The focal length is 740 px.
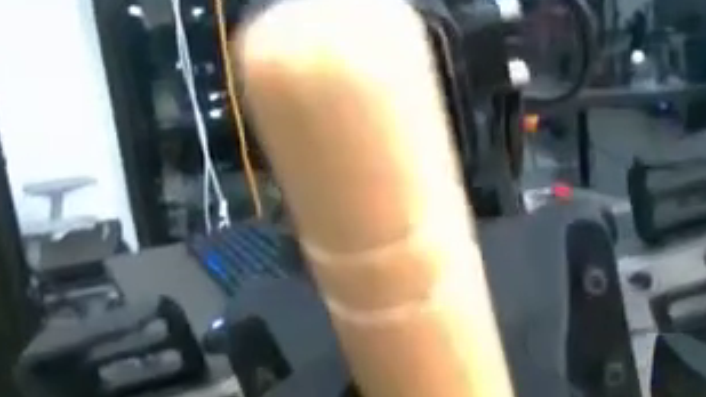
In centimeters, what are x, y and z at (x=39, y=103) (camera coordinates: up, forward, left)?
(40.7, 346.3, 134.3)

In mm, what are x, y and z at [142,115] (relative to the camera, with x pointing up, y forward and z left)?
(396, 3764, 991)

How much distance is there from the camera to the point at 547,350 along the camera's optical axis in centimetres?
13.0

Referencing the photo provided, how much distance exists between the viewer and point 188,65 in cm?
371.8

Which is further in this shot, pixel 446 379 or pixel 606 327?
pixel 606 327

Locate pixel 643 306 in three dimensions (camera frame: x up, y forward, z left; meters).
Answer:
(-0.026, 0.172, -0.071)

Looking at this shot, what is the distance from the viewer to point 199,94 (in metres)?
3.758

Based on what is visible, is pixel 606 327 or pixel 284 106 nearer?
pixel 284 106

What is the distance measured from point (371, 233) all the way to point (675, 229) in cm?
12.7

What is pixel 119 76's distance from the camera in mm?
3671

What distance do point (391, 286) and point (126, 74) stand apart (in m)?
3.816

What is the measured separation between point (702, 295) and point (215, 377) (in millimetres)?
122

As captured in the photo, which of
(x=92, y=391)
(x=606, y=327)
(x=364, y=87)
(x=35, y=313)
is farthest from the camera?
(x=35, y=313)

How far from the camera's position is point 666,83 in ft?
12.745

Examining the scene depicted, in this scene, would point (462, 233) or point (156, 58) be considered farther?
point (156, 58)

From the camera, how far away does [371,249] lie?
7.3cm

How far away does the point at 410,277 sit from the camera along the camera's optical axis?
0.075m

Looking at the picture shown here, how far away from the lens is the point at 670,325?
0.180 m

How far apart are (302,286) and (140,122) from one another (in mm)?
3732

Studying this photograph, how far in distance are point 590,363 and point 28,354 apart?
0.124 metres

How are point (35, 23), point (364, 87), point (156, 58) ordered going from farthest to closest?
1. point (156, 58)
2. point (35, 23)
3. point (364, 87)

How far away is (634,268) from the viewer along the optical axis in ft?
0.559

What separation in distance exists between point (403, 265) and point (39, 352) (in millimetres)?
124
